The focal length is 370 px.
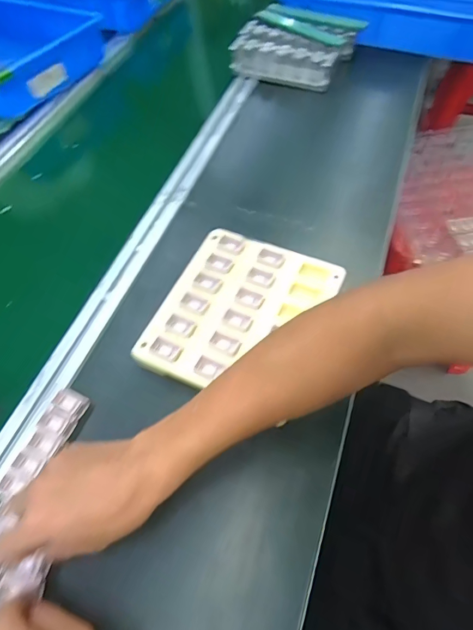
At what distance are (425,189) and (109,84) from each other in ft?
2.49

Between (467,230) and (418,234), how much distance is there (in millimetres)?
96

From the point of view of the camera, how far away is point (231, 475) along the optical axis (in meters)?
0.38

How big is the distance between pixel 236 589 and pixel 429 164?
0.94 m

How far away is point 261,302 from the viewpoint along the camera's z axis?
429mm

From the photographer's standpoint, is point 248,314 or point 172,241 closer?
point 248,314

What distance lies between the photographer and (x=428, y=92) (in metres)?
1.36

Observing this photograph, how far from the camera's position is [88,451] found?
0.31m

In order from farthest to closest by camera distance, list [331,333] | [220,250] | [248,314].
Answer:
[220,250], [248,314], [331,333]

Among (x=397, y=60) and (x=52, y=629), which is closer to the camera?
(x=52, y=629)

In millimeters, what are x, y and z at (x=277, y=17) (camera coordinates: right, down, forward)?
(79, -579, 727)

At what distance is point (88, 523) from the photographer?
0.917 feet

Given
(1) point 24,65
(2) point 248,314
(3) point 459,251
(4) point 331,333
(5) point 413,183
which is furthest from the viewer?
(5) point 413,183

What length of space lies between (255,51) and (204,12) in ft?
1.69

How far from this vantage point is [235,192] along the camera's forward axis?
734 millimetres

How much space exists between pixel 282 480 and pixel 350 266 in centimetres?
54.1

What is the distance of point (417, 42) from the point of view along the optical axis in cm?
70.6

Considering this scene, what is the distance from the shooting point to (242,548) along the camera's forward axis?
0.35 m

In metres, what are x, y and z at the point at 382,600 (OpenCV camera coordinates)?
(0.144, 0.280, 0.369)

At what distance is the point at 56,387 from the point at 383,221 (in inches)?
27.63

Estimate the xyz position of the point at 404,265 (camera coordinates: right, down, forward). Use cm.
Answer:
(36.2, -10.6, 80.6)

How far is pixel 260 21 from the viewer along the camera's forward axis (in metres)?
0.73

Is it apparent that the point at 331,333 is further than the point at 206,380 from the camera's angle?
No
